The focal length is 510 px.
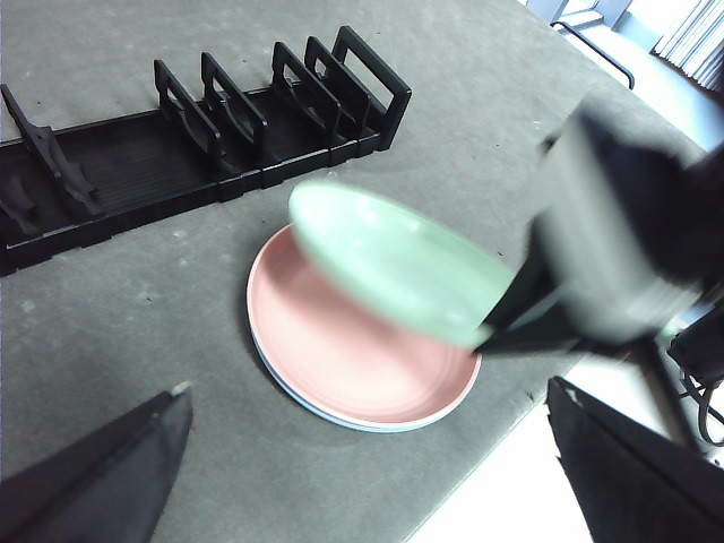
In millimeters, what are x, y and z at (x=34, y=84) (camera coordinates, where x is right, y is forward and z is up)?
(-325, 498, 182)

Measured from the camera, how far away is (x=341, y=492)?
14.22 inches

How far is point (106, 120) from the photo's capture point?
0.472 m

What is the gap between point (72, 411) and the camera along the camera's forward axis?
340 mm

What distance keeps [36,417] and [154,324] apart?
3.77 inches

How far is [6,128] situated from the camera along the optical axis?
1.498ft

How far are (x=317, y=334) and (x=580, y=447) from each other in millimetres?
330

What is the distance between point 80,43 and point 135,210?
25.8cm

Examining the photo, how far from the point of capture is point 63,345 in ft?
1.192

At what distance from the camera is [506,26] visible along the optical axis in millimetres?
891

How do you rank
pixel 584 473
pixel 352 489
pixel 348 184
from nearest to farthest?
1. pixel 584 473
2. pixel 352 489
3. pixel 348 184

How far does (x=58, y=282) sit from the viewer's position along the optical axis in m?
0.389

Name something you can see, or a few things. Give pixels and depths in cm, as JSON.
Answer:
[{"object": "black dish rack", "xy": [204, 126], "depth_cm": 43.3}]

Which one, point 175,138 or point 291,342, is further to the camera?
point 175,138

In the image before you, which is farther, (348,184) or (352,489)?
(348,184)

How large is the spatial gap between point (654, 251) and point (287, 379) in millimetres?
264

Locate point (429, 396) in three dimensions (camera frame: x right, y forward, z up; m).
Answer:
(0.047, 0.409, -0.099)

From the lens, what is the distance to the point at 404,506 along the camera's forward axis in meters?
0.369
